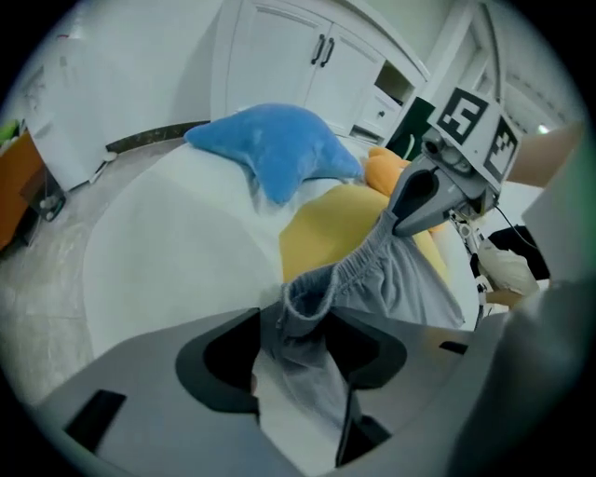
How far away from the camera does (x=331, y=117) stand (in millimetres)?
626

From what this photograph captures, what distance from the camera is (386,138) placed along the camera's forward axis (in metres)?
0.791
